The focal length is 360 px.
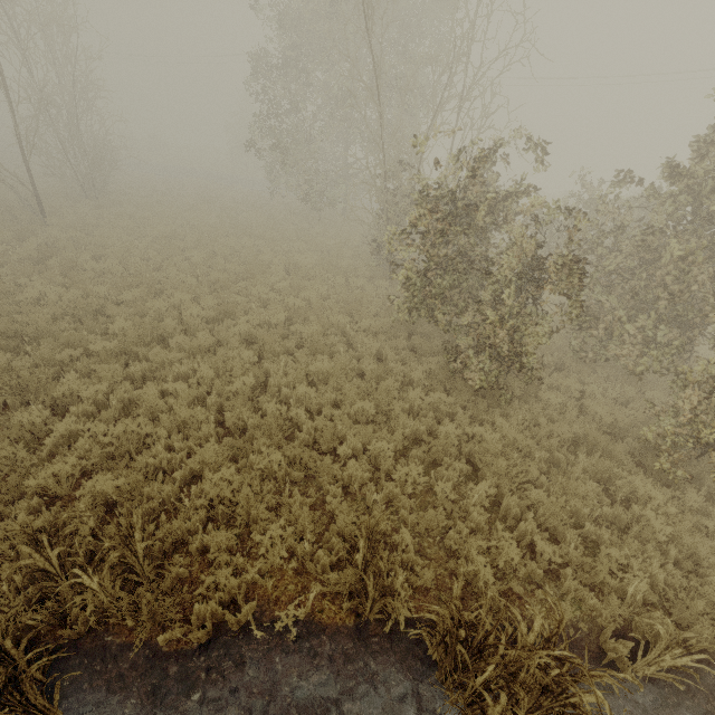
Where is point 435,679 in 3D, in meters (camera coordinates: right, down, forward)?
(0.89, 3.70, 4.10)

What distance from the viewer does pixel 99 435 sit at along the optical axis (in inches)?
238

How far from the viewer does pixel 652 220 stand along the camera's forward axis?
7871 millimetres

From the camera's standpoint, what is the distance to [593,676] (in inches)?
113

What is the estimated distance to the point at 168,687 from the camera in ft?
12.6

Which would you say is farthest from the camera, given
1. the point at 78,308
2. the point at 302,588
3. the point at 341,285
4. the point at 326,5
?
the point at 326,5

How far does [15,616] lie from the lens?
4027 mm

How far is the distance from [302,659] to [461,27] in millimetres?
15291

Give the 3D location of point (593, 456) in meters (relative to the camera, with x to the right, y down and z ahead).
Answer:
(4.63, 1.94, 7.01)

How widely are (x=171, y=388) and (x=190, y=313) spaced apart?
385 centimetres

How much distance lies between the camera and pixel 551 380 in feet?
30.0

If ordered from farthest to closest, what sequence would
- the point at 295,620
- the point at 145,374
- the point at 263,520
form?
1. the point at 145,374
2. the point at 263,520
3. the point at 295,620

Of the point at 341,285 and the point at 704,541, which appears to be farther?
the point at 341,285

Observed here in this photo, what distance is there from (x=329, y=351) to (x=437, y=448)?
4286mm

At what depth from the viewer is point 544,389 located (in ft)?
28.2

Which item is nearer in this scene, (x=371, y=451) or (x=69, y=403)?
(x=371, y=451)

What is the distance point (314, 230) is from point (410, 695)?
1908 centimetres

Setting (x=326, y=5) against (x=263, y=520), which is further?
(x=326, y=5)

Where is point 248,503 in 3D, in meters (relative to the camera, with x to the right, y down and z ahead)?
(-1.64, 2.20, 5.39)

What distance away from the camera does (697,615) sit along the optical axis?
15.0 ft

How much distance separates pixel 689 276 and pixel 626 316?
1.96 m

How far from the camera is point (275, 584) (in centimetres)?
474

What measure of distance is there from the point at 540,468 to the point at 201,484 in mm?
6084
